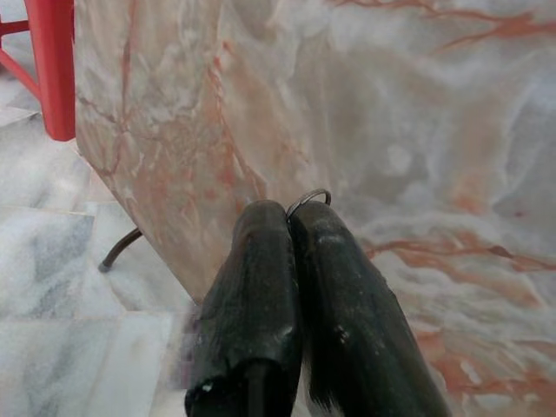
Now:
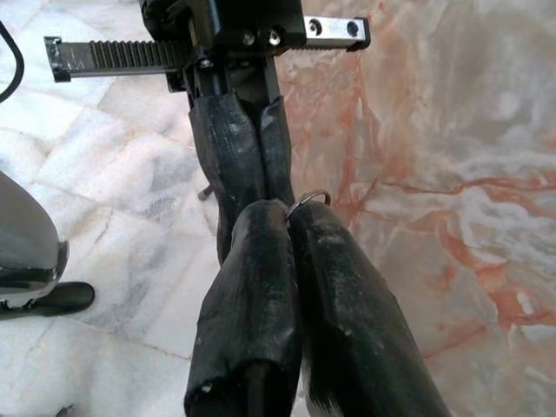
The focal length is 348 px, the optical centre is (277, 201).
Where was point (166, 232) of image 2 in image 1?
[68, 326]
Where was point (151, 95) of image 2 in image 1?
[8, 164]
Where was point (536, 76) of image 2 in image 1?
[421, 126]
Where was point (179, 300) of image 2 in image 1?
[103, 404]
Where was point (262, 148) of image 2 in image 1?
moved
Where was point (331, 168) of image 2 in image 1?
[228, 232]
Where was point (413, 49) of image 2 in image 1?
[275, 96]
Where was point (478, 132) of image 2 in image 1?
[374, 190]
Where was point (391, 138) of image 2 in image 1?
[281, 199]
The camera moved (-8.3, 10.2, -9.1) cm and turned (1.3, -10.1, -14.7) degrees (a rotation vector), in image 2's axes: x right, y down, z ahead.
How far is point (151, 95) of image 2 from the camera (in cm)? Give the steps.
Same point in image 1: (8, 164)
Lens distortion: small
With the camera's turn undone = (8, 164) rotated by (-1.3, 10.1, 14.7) degrees = (110, 123)
Shift in x = 110 − 151 = -41 px
Pixels from centre = 110 − 277 = -167 px
Depth = (focal length × move right − pixels from centre × move ahead) ÷ shift = (348 × (-8.3) − (-167) × (-9.1)) ÷ (-41) = (-2888.4 − 1519.7) ÷ (-41) = -4408.1 ÷ (-41) = 107.5 cm
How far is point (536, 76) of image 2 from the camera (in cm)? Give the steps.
Same point in image 1: (421, 126)
Lens distortion: small
With the camera's turn undone = (421, 126) rotated by (-1.3, 10.1, 14.7) degrees = (513, 178)
Shift in y = 178 − 76 = 102 px
Pixels from centre = 178 − 201 = -23 px
Depth = (focal length × move down − pixels from centre × move ahead) ÷ shift = (348 × 10.2 − (-23) × (-9.1)) ÷ 102 = (3549.6 − 209.3) ÷ 102 = 3340.3 ÷ 102 = 32.7 cm
